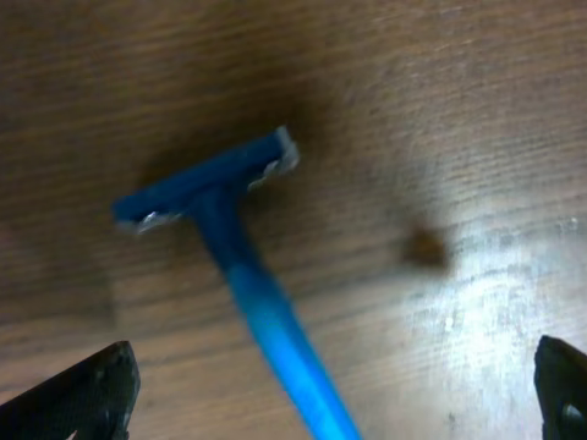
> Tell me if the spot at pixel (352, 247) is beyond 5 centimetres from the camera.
Yes.
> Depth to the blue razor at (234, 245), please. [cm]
10.1 centimetres.
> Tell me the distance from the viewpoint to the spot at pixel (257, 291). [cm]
10.3 centimetres.
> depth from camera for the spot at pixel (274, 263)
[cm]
10.8 centimetres.
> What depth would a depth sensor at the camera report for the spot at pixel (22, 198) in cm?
10.0 centimetres.
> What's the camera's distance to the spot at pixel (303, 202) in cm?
10.3 centimetres.
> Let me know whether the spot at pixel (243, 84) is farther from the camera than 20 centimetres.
No.
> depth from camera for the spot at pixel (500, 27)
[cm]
9.2 centimetres.
